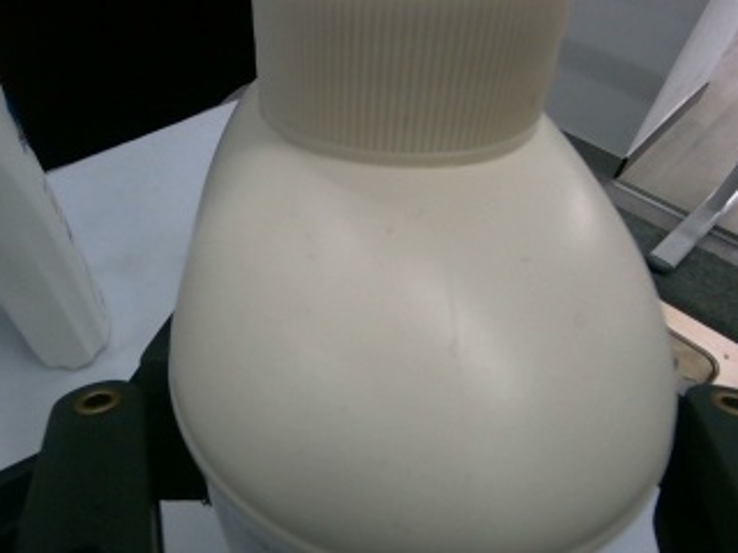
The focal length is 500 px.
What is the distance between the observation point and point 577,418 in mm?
62

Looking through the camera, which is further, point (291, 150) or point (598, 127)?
point (598, 127)

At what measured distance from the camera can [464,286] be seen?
0.062 m

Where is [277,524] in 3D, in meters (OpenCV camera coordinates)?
(-0.011, 0.030, 0.060)

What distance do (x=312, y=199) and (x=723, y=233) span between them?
1.780 m

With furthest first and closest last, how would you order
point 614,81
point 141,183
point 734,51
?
point 734,51
point 614,81
point 141,183

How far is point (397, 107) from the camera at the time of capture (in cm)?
6.3

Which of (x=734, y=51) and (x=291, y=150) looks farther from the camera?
(x=734, y=51)

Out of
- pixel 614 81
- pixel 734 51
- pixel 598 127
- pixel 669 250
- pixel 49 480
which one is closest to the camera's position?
pixel 49 480

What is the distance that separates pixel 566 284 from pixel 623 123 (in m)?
1.743

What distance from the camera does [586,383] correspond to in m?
0.064

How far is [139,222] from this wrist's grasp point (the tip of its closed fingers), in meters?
0.387

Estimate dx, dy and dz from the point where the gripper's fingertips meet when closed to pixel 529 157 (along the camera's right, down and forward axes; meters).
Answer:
(0.022, -0.023, -0.039)

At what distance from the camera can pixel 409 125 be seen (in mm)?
65

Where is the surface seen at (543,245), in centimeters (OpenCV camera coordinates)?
(2.3, -0.4, 6.8)

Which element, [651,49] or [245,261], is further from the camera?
[651,49]

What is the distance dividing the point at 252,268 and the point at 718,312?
1530 mm

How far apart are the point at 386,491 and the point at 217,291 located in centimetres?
3.4

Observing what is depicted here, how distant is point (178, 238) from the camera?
1.401ft

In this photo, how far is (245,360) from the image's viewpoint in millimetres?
62

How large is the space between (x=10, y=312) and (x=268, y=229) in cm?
30.6

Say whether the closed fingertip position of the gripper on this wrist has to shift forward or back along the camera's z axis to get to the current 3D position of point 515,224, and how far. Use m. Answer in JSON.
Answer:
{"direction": "back", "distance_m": 0.045}

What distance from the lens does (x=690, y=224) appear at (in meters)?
1.474

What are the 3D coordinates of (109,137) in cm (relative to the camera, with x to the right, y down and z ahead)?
(-78.7, -42.3, 146.4)

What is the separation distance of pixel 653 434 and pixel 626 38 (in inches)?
65.97

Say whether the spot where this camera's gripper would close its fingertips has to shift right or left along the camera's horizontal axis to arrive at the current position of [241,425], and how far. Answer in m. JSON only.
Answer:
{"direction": "left", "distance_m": 0.017}

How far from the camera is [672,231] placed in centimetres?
145.2
